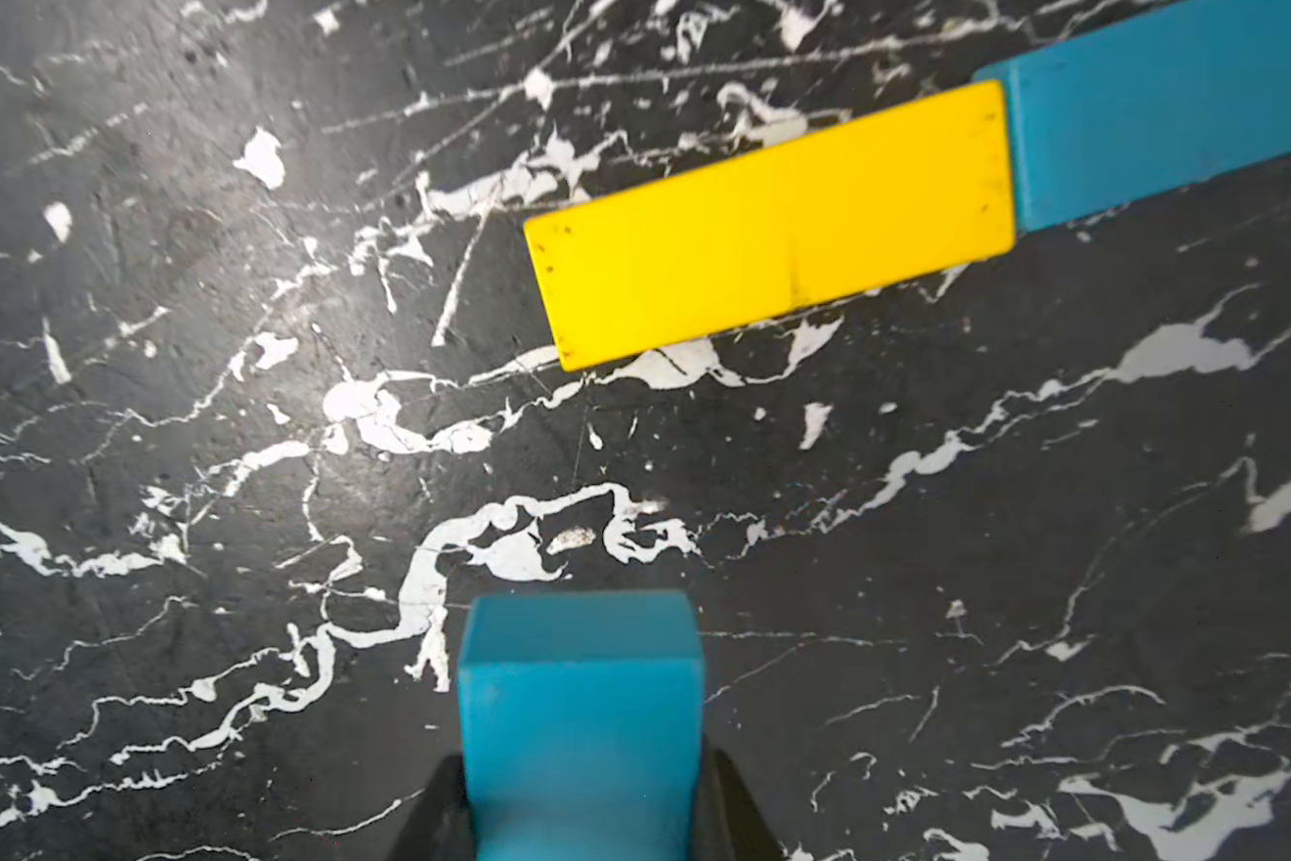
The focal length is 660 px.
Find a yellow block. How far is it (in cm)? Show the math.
Pixel: (879, 200)
Endpoints: (542, 292), (1010, 162)
Apparent span = sqrt((1010 - 542)**2 + (292 - 162)**2) = 486 px
Actual span ~ 9.1 cm
Depth = focal length * actual span / apparent span = 660 * 9.1 / 486 = 12.4 cm
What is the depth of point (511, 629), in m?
0.084
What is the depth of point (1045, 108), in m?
0.119
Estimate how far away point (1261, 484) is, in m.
0.151
